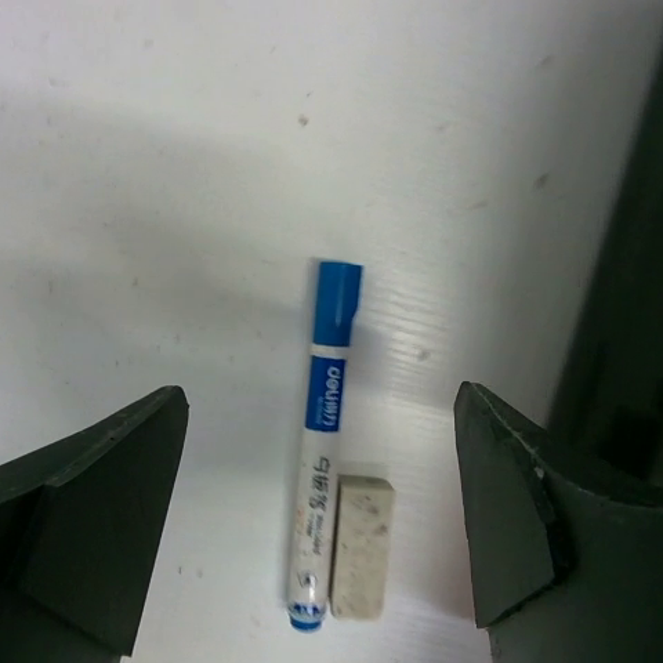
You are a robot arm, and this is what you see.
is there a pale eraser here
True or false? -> true
